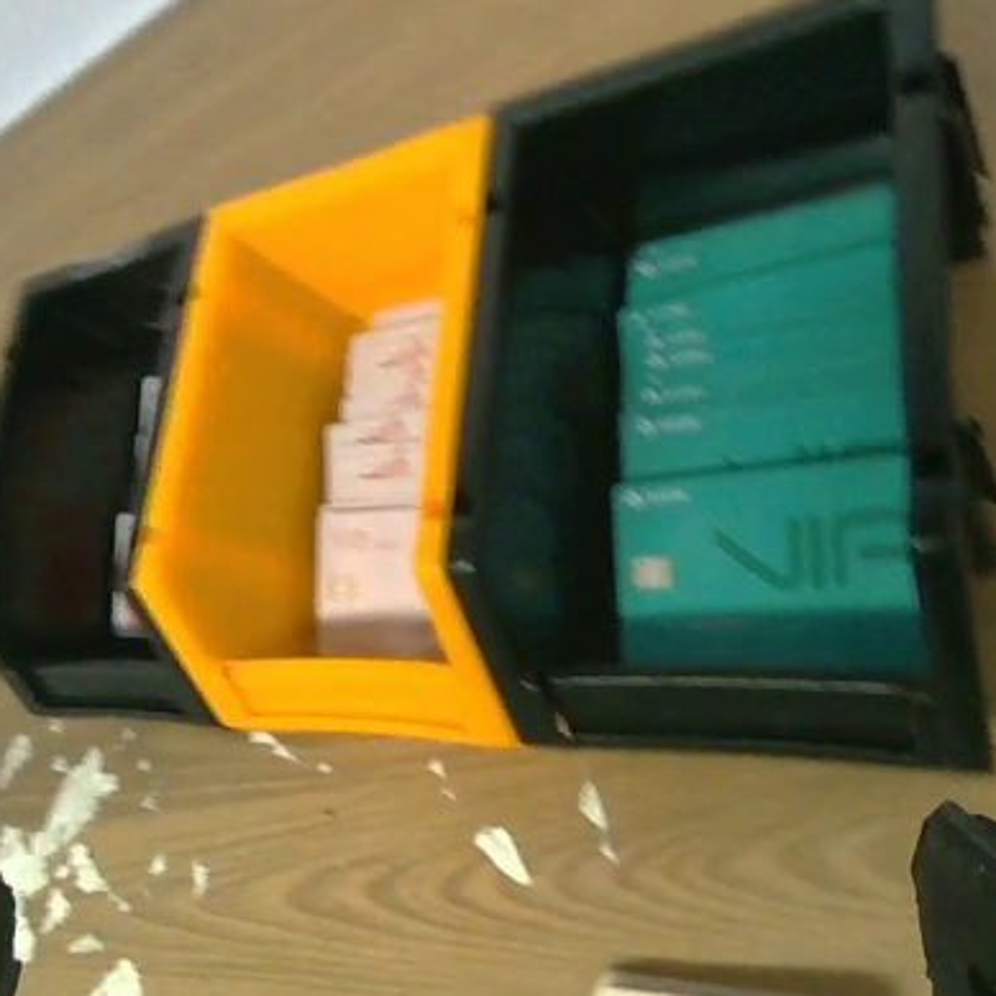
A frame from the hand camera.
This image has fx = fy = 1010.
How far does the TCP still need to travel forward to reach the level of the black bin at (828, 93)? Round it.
20 cm
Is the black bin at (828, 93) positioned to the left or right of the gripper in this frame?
Right
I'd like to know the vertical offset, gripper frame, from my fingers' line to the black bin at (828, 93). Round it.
Up by 6 cm
